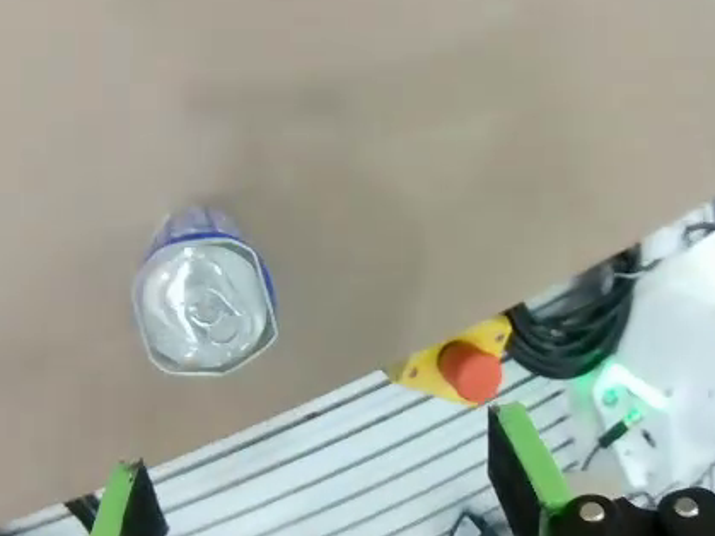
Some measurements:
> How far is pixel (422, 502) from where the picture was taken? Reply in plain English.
Seen from the camera, pixel (422, 502) lies at a depth of 54.6 cm.
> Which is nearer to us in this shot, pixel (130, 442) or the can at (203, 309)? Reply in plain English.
Checking pixel (130, 442) against the can at (203, 309), the one with less depth is the can at (203, 309).
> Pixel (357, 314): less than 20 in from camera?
yes
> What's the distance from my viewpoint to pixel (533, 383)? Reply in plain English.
The distance between the lens and pixel (533, 383) is 54.5 cm.
